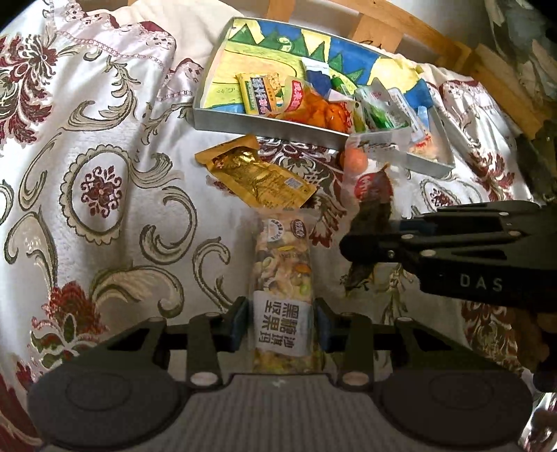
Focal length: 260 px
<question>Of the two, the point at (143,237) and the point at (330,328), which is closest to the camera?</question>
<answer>point at (330,328)</answer>
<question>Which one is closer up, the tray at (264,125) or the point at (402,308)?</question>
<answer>point at (402,308)</answer>
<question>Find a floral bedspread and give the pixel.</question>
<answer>(104,194)</answer>
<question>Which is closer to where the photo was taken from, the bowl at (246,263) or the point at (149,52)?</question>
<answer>Not in this picture.</answer>
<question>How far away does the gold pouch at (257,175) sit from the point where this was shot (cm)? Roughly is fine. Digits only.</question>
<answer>23</answer>
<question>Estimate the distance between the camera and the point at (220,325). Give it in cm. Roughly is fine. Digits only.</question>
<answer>10</answer>
